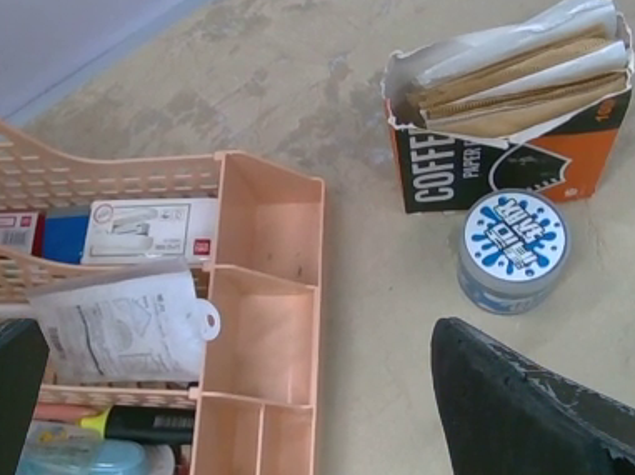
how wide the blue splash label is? 59 millimeters.
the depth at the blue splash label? 398 millimeters.
